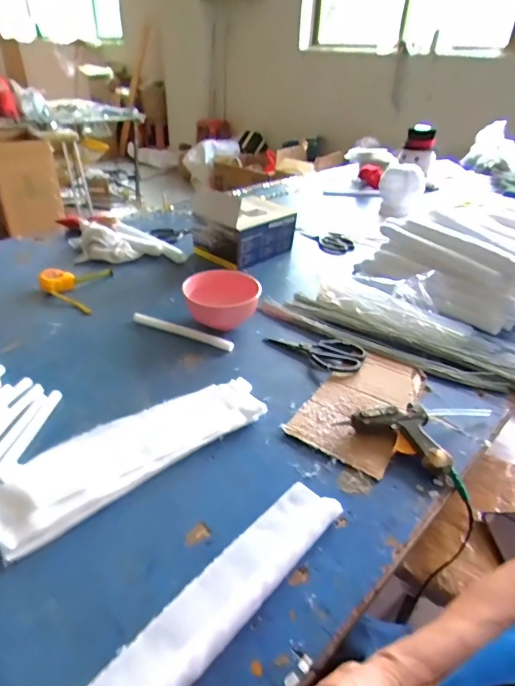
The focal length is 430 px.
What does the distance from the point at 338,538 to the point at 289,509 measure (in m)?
0.06

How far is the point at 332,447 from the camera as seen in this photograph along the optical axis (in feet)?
1.94

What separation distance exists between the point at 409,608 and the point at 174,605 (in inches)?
19.16

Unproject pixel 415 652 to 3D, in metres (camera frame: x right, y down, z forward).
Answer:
(0.116, 0.227, 0.316)

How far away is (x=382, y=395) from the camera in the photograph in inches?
26.78

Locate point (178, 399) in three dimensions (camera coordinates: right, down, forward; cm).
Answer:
(-11.9, 8.5, 65.0)

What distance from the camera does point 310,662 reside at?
1.275 feet

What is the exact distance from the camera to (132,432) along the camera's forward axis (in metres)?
0.58

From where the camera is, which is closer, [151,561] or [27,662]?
[27,662]

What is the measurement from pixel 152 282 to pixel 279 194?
812 mm

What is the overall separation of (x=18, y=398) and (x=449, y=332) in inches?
28.75

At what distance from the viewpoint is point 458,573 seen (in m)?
0.68

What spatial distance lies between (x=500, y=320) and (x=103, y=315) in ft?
2.57

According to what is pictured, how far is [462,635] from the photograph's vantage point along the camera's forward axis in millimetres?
323

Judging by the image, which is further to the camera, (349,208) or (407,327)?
(349,208)

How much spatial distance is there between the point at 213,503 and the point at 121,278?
649 mm

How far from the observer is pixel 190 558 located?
0.47 metres

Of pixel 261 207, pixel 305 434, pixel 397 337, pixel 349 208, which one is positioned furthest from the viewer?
pixel 349 208

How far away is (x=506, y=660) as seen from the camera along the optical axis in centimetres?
24.6

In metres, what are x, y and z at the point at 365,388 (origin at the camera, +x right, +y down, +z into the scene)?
(0.175, 0.074, 0.694)

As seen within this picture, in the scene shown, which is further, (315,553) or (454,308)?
(454,308)

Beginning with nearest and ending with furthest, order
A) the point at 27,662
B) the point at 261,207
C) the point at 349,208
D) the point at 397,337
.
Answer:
the point at 27,662 → the point at 397,337 → the point at 261,207 → the point at 349,208

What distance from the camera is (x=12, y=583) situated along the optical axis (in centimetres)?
43.6
